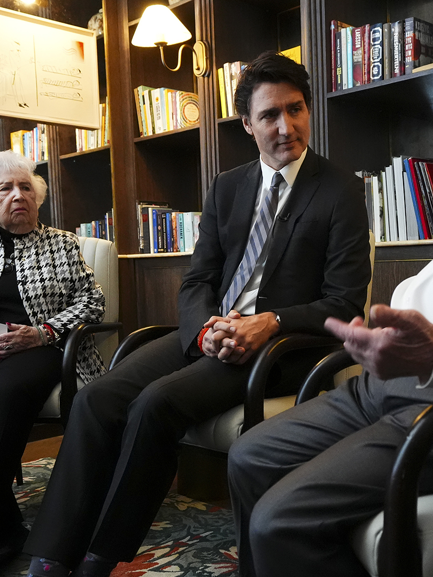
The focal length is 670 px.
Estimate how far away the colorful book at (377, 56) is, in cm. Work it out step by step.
Endpoints: (376, 23), (378, 80)
Real size ≈ 21.1 cm
Apparent size = √((378 - 376)² + (80 - 23)²) = 57 px
Distance from the camera = focal length × real size / apparent size = 670 × 21.1 / 57 = 248.0 cm
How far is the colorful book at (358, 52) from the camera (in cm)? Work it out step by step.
Endpoints: (357, 26), (357, 85)
Real size ≈ 22.3 cm
Apparent size = 85 - 26 = 59 px
Distance from the camera = focal length × real size / apparent size = 670 × 22.3 / 59 = 253.2 cm
